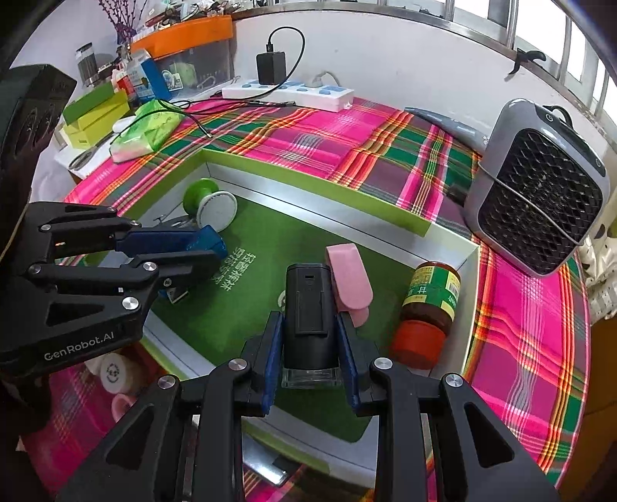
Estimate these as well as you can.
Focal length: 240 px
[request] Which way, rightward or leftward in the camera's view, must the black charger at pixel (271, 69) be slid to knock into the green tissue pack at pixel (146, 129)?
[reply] leftward
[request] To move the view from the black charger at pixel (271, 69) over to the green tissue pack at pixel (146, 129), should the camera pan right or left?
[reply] left
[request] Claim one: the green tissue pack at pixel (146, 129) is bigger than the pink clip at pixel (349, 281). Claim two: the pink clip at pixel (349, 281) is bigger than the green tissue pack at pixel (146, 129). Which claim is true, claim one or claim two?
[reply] claim one
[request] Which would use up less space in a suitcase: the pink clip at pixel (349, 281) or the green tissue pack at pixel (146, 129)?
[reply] the pink clip
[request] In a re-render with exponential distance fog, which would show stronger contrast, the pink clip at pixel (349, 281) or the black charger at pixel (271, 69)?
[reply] the pink clip
